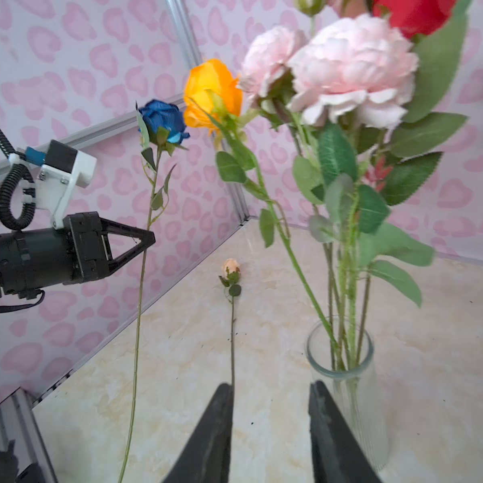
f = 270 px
Query: If the camera panned right, would the blue rose @ (162, 114)'s distance from the centre of the view grow?
1) no 2) yes
Result: 2) yes
Query: Would you agree or disagree that, from the camera's view, the blue rose @ (162, 114) is not on the gripper's right?
1) agree 2) disagree
Result: 1) agree
